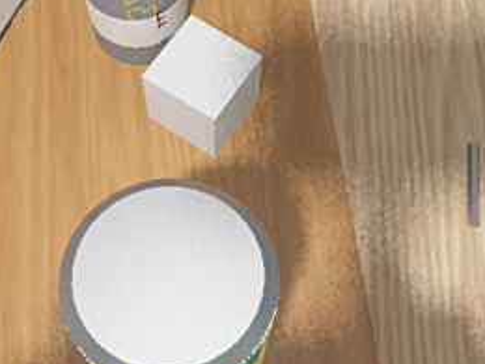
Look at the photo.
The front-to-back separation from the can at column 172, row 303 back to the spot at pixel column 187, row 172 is 160 mm.
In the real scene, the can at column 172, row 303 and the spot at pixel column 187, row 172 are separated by 163 mm, point to point.
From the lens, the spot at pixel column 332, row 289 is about 328 mm away.
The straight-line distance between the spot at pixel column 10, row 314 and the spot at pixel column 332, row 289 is 130 mm.
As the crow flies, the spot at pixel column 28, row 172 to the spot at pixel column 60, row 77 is 47 mm.
